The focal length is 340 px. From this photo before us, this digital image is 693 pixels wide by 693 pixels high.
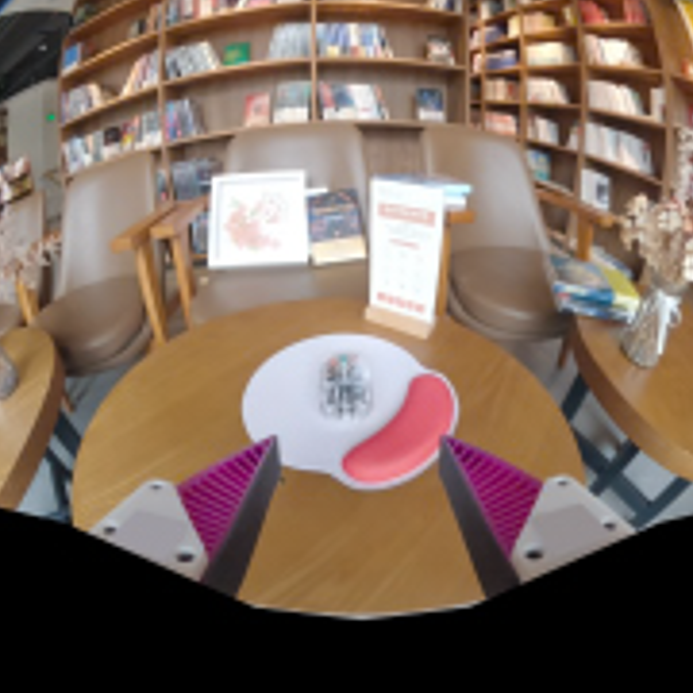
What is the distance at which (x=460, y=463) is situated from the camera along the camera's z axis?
12.8 centimetres

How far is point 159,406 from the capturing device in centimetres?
38.9

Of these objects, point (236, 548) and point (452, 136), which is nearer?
point (236, 548)

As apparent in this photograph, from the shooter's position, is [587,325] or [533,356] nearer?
[587,325]

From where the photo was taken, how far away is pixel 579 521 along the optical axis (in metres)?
0.07

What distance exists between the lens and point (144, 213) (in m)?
0.92

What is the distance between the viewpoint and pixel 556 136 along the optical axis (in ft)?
6.64

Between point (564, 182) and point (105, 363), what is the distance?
327.4cm

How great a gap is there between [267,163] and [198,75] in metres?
1.09

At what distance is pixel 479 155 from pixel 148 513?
1268 millimetres

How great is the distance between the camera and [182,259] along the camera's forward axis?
2.619 feet

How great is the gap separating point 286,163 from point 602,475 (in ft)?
3.90

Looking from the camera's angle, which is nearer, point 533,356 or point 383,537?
point 383,537

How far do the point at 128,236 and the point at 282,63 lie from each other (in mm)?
1431

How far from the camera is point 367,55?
130.7cm

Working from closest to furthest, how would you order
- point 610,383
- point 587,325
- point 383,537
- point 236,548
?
point 236,548 → point 383,537 → point 610,383 → point 587,325

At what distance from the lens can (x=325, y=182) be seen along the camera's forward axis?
966 millimetres

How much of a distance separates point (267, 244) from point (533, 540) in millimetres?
974

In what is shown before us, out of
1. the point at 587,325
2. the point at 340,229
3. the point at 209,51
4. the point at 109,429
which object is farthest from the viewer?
the point at 209,51

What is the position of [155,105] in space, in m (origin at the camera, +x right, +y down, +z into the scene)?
(-1.262, -1.487, 1.460)

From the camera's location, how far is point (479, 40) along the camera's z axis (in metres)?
2.27

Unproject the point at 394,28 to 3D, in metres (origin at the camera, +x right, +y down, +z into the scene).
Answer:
(0.273, -1.954, 1.354)

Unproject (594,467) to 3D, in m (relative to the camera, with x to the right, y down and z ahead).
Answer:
(0.739, 0.393, 0.760)
